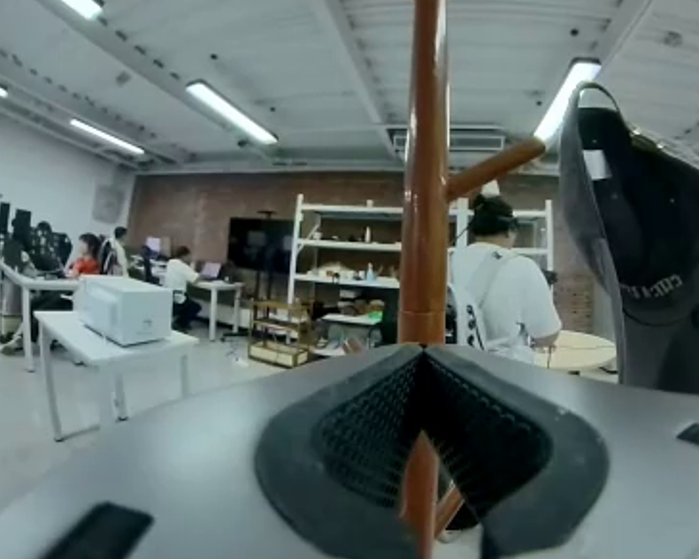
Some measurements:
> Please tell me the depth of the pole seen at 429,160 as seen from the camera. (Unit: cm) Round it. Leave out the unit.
18
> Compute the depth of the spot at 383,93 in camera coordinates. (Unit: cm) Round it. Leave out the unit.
237
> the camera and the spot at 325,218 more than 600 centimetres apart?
no
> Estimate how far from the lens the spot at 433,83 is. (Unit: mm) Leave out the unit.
174
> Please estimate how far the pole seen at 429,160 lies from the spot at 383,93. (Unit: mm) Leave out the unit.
2767
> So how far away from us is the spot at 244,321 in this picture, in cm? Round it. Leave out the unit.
438
